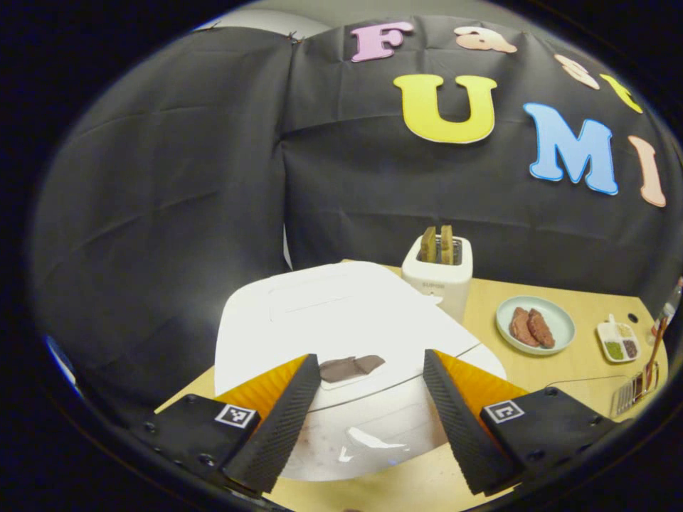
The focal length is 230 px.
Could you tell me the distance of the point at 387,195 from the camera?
752mm

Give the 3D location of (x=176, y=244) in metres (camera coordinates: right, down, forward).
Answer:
(-0.589, -0.048, 0.650)

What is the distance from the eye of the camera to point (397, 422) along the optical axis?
106mm

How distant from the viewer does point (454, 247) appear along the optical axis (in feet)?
1.59

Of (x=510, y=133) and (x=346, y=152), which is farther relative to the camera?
(x=346, y=152)

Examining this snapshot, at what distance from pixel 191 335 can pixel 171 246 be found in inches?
15.97

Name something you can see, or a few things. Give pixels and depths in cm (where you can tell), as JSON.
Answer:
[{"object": "white toaster", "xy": [437, 274], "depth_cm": 35.1}, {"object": "divided dish", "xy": [619, 341]}, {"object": "dark button", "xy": [351, 368]}, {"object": "chopstick holder", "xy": [635, 387]}, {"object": "white rice cooker", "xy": [336, 313]}]

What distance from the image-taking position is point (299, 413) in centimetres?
9.4

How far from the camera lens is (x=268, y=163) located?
86.6cm

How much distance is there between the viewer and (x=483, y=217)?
609 mm

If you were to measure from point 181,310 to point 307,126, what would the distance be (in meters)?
0.97

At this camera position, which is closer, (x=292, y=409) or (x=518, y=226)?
(x=292, y=409)

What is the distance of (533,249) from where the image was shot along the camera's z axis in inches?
21.17

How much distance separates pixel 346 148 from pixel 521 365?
35.22 inches

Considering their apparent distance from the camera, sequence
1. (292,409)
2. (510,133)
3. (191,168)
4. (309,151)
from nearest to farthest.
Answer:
1. (292,409)
2. (510,133)
3. (191,168)
4. (309,151)

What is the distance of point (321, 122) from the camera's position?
30.22 inches

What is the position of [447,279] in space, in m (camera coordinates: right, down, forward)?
(0.175, 0.044, 0.344)

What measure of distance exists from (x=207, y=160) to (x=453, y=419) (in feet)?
3.11
